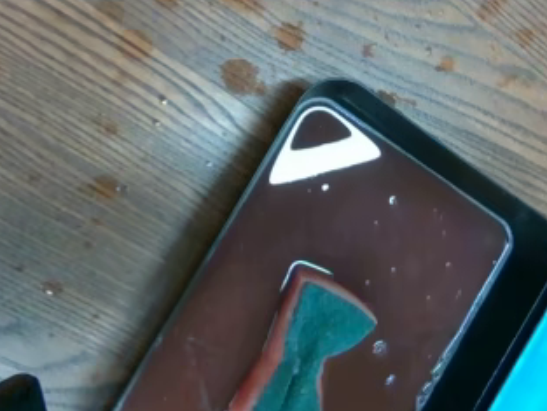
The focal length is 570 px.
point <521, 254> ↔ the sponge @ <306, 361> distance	15.6cm
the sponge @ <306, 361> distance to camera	32.3cm
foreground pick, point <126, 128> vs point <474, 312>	Point <126, 128>
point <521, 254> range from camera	35.6cm
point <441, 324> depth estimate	35.8cm
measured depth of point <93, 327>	31.8cm
